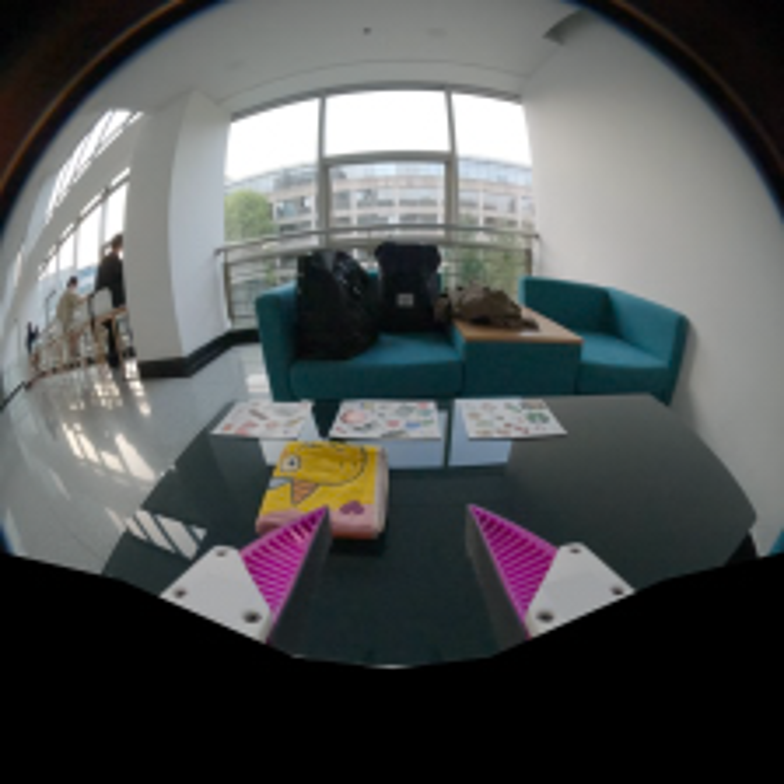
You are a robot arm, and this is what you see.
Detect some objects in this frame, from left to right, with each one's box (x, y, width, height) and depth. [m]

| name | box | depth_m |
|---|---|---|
| white sticker sheet | [214, 402, 98, 36] | 0.639 |
| teal sofa | [256, 284, 206, 118] | 1.008 |
| black backpack | [298, 252, 80, 108] | 0.977 |
| white sticker sheet | [329, 399, 112, 42] | 0.631 |
| black backpack | [374, 242, 67, 90] | 1.310 |
| brown bag | [438, 284, 101, 45] | 1.027 |
| white sticker sheet | [458, 399, 109, 42] | 0.610 |
| teal sofa | [518, 276, 172, 126] | 1.188 |

